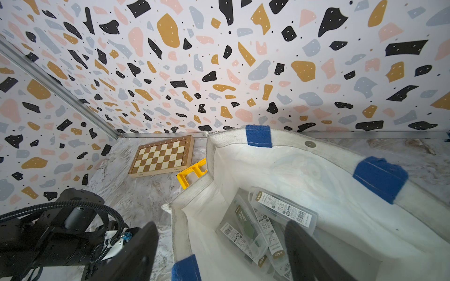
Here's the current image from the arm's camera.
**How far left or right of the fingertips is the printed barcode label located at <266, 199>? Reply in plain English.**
To line the gripper up with the printed barcode label located at <266, 199>, it needs to move 9.6 cm right.

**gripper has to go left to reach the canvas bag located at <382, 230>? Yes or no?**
no

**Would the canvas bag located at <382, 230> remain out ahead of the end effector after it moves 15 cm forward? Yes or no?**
no

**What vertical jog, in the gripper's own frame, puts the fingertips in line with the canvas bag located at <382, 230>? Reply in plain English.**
The up/down offset of the canvas bag located at <382, 230> from the tool axis, in the gripper's own frame, is 8.7 cm down.

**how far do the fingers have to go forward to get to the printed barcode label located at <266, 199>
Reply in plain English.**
Moving straight along its axis, the tool tip reaches the level of the printed barcode label located at <266, 199> after 19.3 cm.

